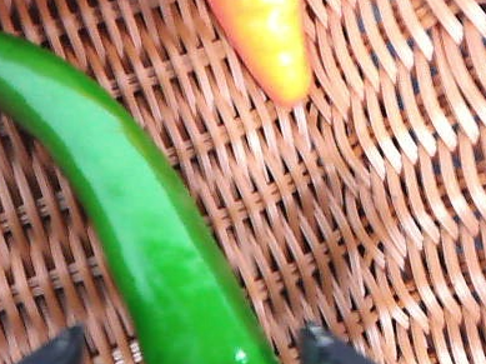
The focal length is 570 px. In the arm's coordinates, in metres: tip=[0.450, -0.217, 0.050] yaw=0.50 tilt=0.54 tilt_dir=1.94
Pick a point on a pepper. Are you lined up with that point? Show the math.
Pepper: at (148, 253)
Going straight down, the gripper lands at: (192, 342)
Error right in the picture ≈ -0.011 m
Error up in the picture ≈ 0.020 m
Picture right, in the arm's axes = (cos(yaw), sin(yaw)) = (cos(0.50), sin(0.50)) = (0.878, 0.479)
Picture up, in the arm's axes = (-sin(yaw), cos(yaw)) = (-0.479, 0.878)
Move = error right · picture right + error up · picture up = -0.011 · (0.878, 0.479) + 0.020 · (-0.479, 0.878) = (-0.019, 0.012) m
Target = tip + move = (0.450, -0.217) + (-0.019, 0.012) = (0.431, -0.205) m
Distance to move = √((-0.019)² + 0.012²) = 0.022 m
Lined up (within 0.02 m)? 0.022 ≥ 0.02, so no
